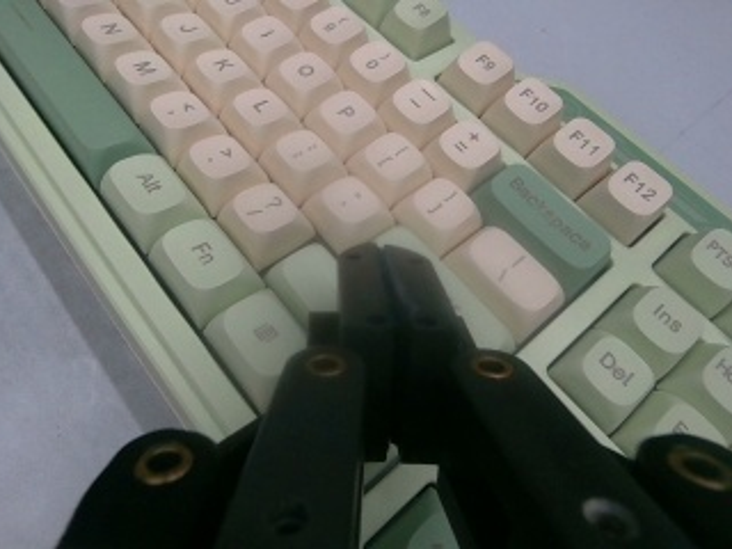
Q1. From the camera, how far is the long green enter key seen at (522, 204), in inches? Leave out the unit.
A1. 5.0

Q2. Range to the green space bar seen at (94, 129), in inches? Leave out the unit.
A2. 4.8

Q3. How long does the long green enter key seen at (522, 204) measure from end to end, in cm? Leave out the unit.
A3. 3.5

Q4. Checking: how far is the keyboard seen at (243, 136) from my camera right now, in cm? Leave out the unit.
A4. 13.2

